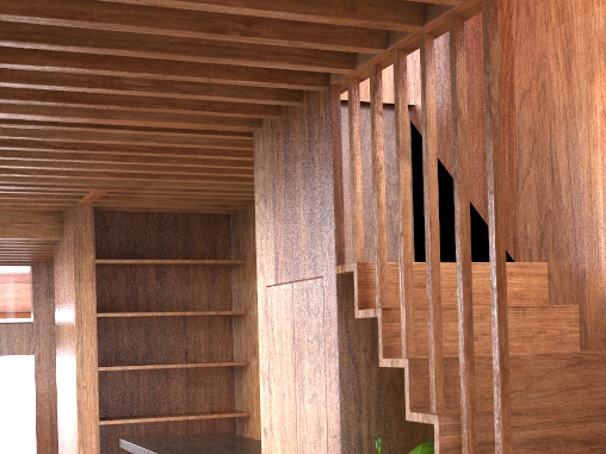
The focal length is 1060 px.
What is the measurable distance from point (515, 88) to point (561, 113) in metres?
0.37

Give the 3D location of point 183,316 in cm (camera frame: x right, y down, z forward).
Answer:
(-90, 67, 798)

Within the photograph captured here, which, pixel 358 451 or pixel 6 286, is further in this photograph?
pixel 6 286

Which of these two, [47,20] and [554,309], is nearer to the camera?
[47,20]

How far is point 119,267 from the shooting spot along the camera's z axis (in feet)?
26.2

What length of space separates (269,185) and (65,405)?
378 cm

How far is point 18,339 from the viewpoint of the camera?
9.71 meters

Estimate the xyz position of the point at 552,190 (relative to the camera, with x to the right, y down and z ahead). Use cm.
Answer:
(99, -15, 415)

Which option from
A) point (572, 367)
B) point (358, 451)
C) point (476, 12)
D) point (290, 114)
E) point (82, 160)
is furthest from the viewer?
point (82, 160)

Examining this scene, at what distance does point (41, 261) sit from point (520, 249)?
641 centimetres

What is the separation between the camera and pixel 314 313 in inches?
169

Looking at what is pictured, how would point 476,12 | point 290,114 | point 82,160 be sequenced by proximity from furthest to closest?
point 82,160
point 290,114
point 476,12

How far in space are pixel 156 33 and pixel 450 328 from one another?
1.42 metres

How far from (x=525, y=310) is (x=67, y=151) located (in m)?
2.65

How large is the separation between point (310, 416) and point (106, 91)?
1521mm

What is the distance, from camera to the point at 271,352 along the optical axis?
4.78 metres

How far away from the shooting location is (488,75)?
3087mm

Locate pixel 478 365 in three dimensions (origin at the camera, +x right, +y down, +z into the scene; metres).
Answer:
(0.60, 0.47, 3.56)

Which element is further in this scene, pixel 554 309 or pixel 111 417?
pixel 111 417

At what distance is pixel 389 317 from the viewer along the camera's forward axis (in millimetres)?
3685

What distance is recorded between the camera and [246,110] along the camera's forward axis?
4662mm

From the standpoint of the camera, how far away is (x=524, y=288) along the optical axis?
412 centimetres

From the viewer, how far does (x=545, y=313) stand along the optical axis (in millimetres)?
3909
